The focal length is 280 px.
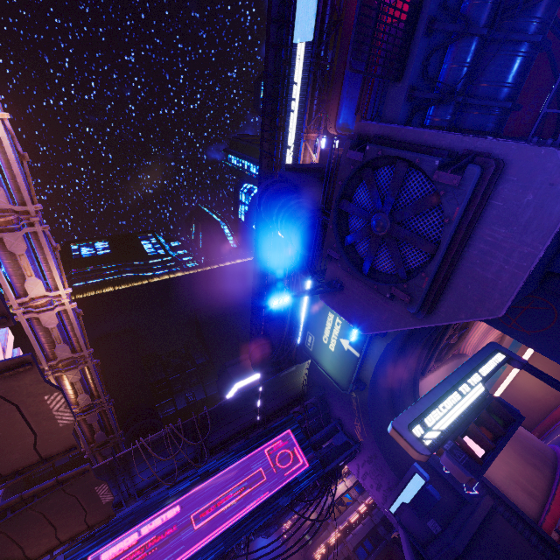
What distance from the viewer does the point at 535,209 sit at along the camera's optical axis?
6.14m

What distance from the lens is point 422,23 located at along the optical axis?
7496 millimetres

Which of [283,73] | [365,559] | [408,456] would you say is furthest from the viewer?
[283,73]

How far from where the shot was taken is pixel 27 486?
54.6 metres

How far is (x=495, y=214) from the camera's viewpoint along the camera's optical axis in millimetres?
6766

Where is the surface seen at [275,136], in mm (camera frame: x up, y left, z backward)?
(22322, 751, -43688)

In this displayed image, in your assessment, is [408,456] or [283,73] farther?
[283,73]

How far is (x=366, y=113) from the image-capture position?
104 ft

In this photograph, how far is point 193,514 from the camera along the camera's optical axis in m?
15.9

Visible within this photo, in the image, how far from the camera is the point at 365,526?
3516 centimetres

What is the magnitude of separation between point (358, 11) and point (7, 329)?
18.6m

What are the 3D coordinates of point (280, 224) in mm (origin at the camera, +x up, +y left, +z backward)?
(3535, -28, -17812)

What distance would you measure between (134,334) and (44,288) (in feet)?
211

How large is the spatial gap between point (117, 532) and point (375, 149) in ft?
70.3

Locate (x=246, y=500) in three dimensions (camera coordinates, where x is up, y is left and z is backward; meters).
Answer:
(-13.39, 2.04, -16.97)

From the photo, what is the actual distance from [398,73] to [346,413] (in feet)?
70.0

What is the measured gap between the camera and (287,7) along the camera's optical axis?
35094 mm

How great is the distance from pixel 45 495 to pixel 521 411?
2664 inches

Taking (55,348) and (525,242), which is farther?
(55,348)

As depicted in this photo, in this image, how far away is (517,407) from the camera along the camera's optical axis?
50.6 meters

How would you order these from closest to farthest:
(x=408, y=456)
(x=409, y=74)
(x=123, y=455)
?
(x=409, y=74) < (x=123, y=455) < (x=408, y=456)

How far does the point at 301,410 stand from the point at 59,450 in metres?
17.8

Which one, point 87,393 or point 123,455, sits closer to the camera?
point 123,455
